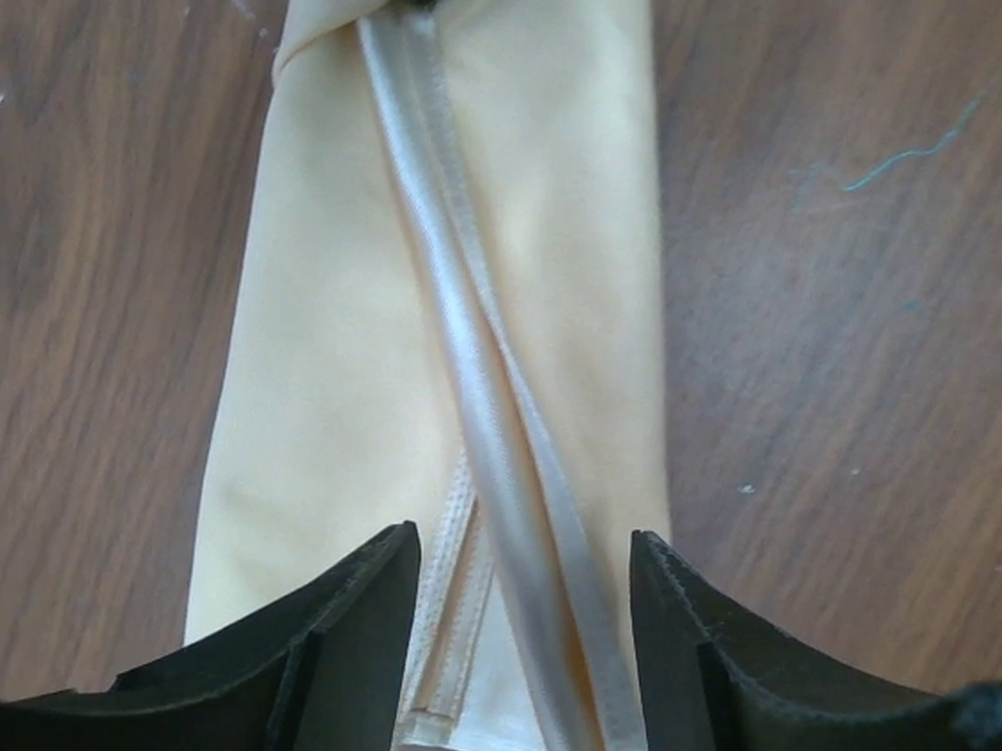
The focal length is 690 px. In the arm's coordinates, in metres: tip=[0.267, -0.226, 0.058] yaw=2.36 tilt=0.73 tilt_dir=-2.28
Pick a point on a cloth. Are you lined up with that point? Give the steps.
Cloth: at (342, 424)
Spot straight below the gripper: (531, 521)
Error right in the image ≈ -0.050 m
Error up in the image ≈ 0.022 m
Image right, in the arm's axes = (cos(yaw), sin(yaw)) = (cos(2.36), sin(2.36)) = (-0.710, 0.704)
Image up, in the arm's axes = (-sin(yaw), cos(yaw)) = (-0.704, -0.710)
Move = error right × image right + error up × image up = -0.050 × (-0.710, 0.704) + 0.022 × (-0.704, -0.710) = (0.020, -0.051) m
Goal = tip + move = (0.267, -0.226) + (0.020, -0.051) = (0.287, -0.277) m
Length of the move = √(0.020² + (-0.051)²) = 0.055 m
Lined up (within 0.02 m)? 0.055 ≥ 0.02, so no
